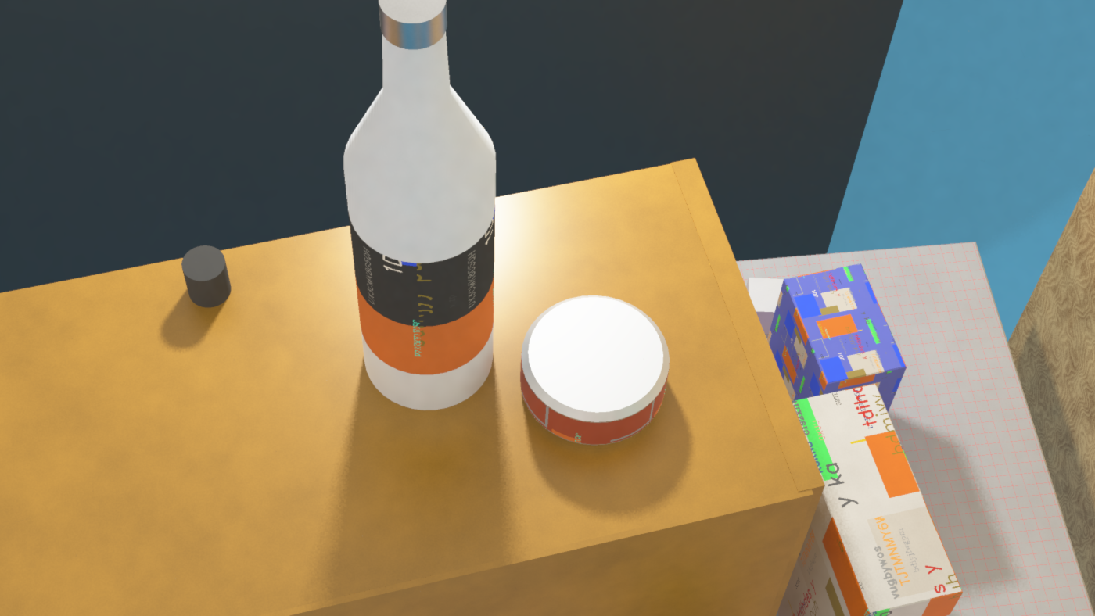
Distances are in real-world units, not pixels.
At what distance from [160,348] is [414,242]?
0.762 feet

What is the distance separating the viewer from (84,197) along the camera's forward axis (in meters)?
1.738

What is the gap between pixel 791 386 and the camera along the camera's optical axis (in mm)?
1260

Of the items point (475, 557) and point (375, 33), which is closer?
point (475, 557)

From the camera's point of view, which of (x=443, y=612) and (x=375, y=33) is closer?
(x=443, y=612)

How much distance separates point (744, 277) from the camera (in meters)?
1.434

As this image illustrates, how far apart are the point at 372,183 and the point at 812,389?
1.631 ft

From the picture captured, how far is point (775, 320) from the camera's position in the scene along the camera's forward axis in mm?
1267

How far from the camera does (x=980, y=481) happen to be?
133.4cm

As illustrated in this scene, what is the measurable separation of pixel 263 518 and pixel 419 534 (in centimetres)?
8.7

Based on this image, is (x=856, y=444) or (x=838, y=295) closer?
(x=856, y=444)

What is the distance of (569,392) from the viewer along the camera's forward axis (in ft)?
3.104

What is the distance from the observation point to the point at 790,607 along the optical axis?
1.229 meters

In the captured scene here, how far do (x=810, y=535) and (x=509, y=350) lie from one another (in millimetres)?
280

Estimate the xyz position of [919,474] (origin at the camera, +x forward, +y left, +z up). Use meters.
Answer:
(1.336, -0.295, -0.132)

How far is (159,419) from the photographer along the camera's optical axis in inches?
38.08

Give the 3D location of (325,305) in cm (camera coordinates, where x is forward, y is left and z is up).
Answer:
(101.4, 13.3, 0.2)

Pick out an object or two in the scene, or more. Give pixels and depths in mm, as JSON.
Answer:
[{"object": "box", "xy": [866, 520], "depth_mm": 1092}, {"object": "cap", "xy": [206, 276], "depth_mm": 988}]
